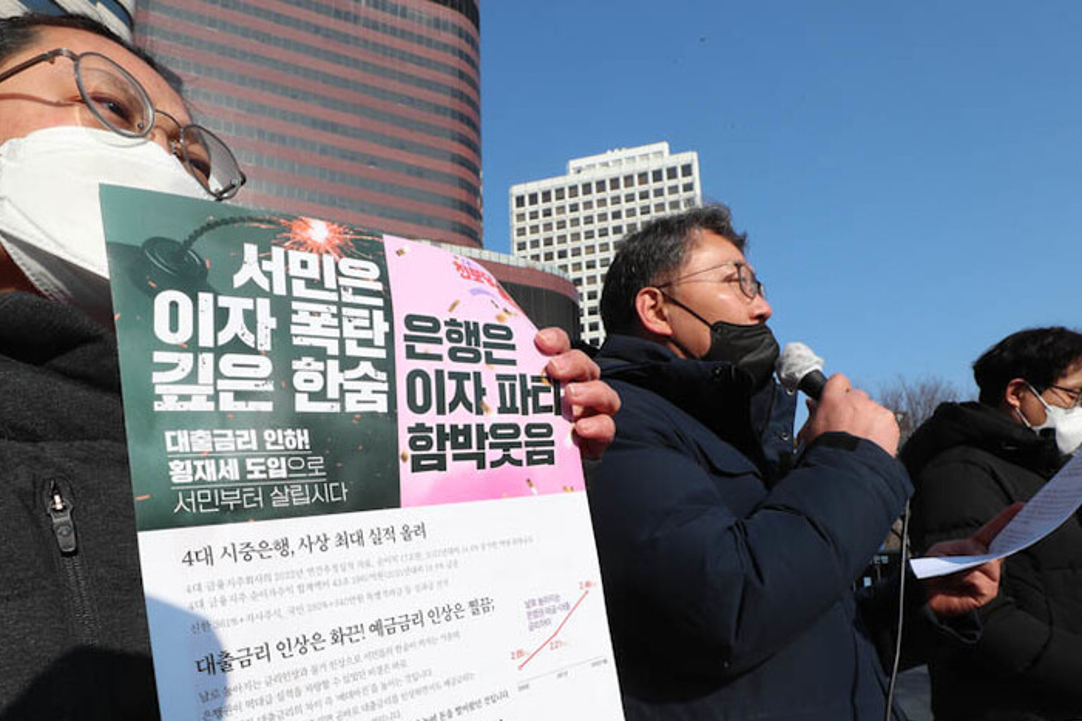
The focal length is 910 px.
Please tell me the depth of the black face mask at pixel 741,348 as seen from the camera.
[a] 88.2 in
[b] 40.4 in
=> [b] 40.4 in
Please give distance of the white face mask on person at pixel 70,204 from the black face mask at pixel 741,348.
[a] 27.0 in
[b] 39.5 in
=> [a] 27.0 in
Please report the distance between the lens and the white face mask on person at pixel 70,204.
[a] 43.5 in
[b] 23.1 in
=> [b] 23.1 in
